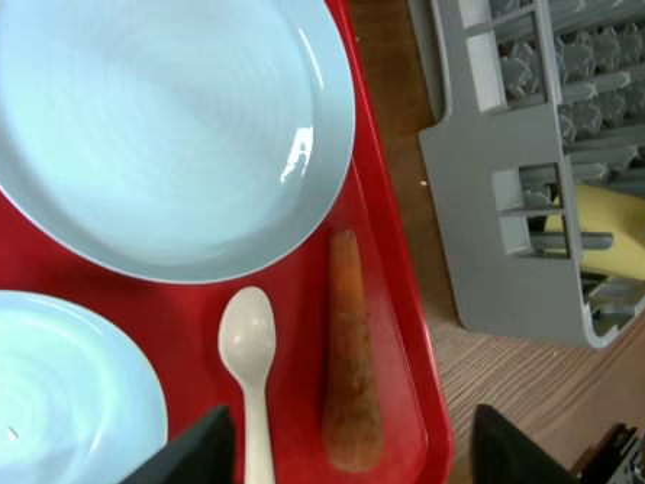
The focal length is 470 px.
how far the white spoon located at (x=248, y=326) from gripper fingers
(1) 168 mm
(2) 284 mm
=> (1) 168 mm
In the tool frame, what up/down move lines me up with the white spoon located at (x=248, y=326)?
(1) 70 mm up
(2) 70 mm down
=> (2) 70 mm down
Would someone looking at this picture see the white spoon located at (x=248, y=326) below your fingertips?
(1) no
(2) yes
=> (1) no
